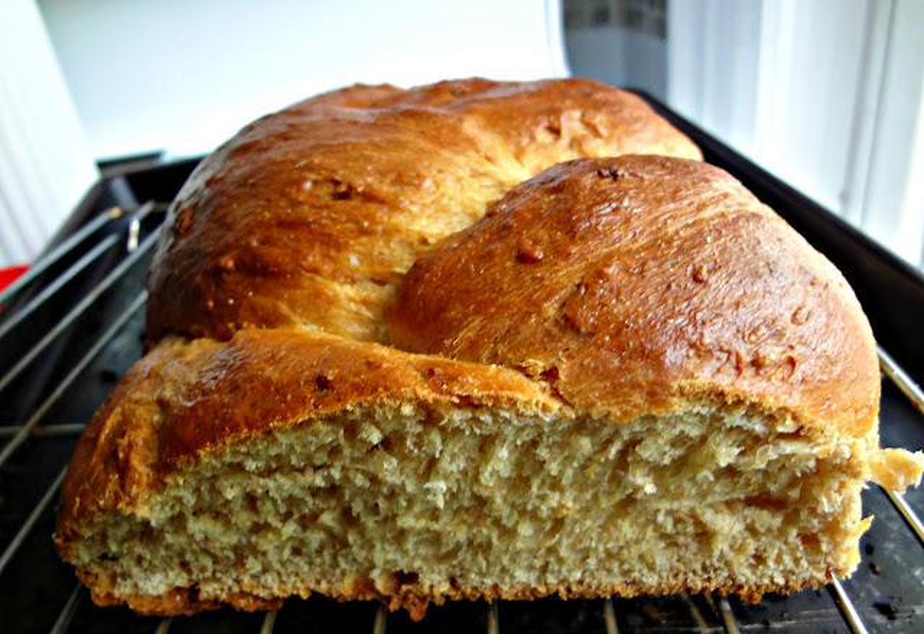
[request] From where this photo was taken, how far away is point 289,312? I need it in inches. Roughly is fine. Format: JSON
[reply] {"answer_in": 7}
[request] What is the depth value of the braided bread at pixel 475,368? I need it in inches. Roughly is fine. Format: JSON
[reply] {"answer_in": 6}
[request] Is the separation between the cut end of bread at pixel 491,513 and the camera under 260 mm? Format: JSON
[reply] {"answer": true}
